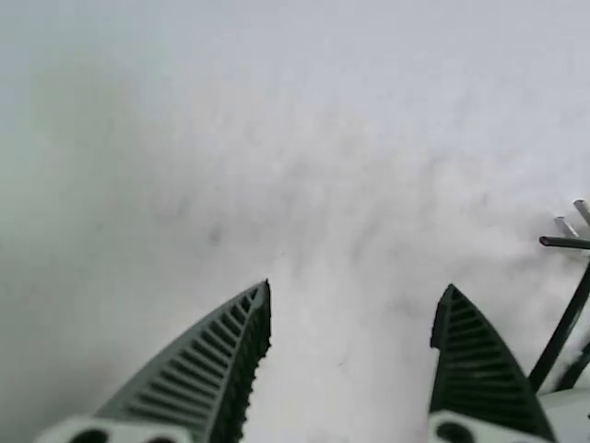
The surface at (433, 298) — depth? Somewhere near 18.0 centimetres.
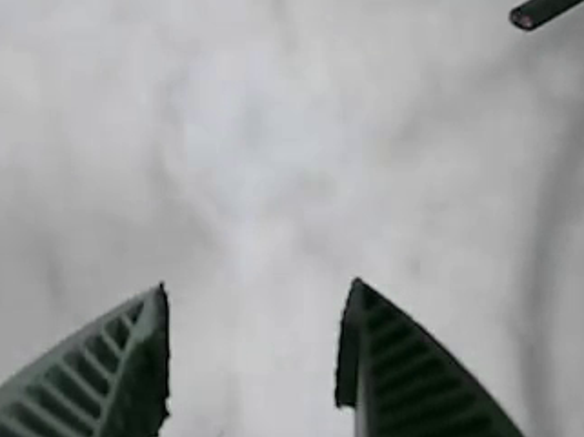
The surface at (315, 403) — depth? Somewhere near 15.3 centimetres.
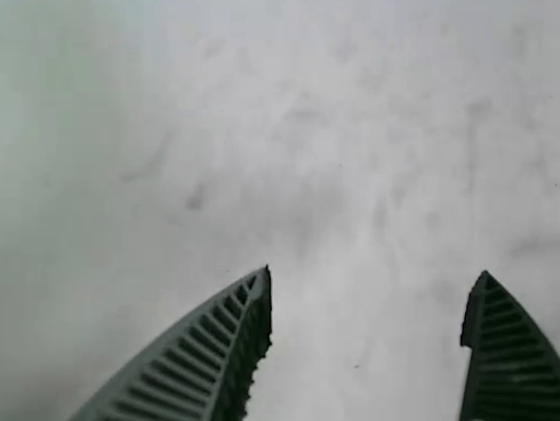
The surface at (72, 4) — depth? Somewhere near 18.0 centimetres.
